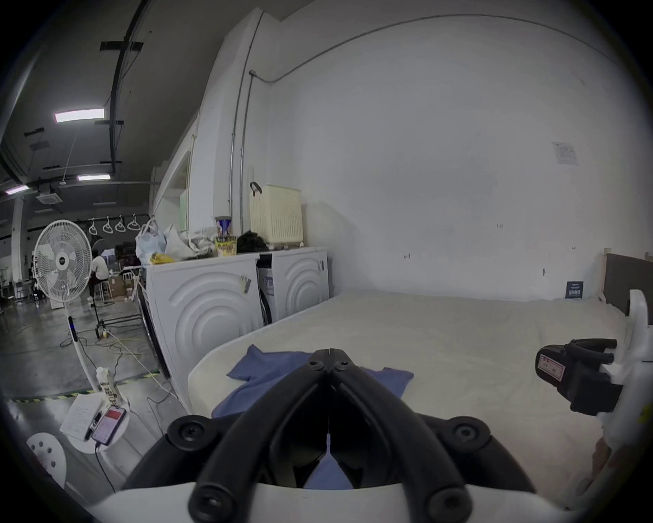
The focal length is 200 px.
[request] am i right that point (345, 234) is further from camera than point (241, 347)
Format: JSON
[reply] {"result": true}
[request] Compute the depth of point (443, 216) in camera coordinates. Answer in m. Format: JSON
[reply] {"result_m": 1.117}
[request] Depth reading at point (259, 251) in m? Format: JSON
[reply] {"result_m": 1.264}
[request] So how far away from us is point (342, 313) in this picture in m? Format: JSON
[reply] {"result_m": 0.955}
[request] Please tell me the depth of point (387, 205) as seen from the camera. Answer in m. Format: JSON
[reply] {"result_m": 1.335}
